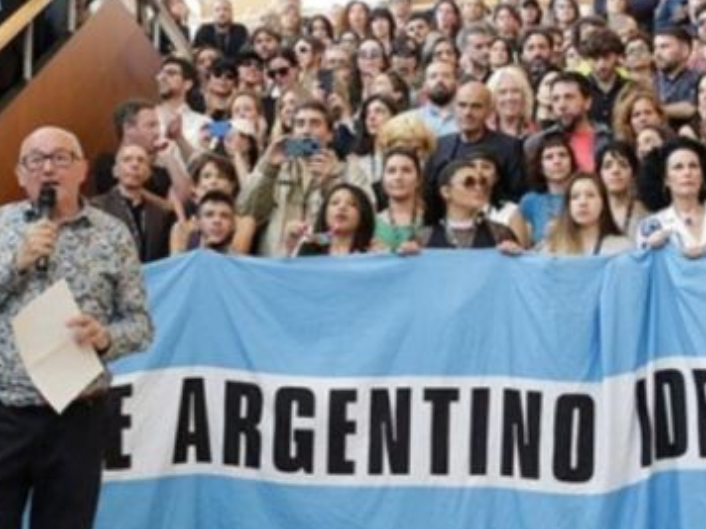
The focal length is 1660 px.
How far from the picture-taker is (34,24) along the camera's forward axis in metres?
9.15

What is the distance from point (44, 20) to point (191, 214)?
166 centimetres

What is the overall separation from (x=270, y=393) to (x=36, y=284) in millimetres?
2236

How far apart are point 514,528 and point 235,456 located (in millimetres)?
1144

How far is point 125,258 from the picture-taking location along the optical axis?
4.82 meters

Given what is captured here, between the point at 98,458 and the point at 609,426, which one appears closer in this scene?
the point at 98,458

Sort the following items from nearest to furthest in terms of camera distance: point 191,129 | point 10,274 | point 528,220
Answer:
point 10,274, point 528,220, point 191,129

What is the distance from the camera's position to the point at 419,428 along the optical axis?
22.0 ft

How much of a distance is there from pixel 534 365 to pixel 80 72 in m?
3.92

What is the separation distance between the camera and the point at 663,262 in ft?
22.2

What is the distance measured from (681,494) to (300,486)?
4.85 feet

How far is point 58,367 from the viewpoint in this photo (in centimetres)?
451

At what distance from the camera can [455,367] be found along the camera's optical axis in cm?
677

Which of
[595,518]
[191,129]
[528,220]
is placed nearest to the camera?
[595,518]

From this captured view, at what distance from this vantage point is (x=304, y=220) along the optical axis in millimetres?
8431

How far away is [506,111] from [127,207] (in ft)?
7.99

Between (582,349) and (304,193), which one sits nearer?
(582,349)

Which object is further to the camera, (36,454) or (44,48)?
(44,48)

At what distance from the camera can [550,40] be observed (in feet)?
38.2

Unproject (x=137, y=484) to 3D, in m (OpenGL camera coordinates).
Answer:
(-0.87, -0.89, -6.68)

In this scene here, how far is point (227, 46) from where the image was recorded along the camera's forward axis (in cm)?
1323

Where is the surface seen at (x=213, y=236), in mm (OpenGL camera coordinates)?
(-644, 128, -7635)

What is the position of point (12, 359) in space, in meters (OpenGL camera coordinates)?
(-0.95, -0.27, -4.56)
